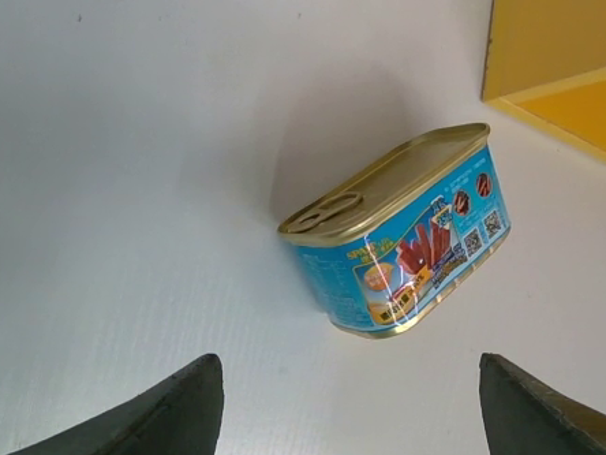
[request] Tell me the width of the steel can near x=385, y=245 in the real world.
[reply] 0.093 m.
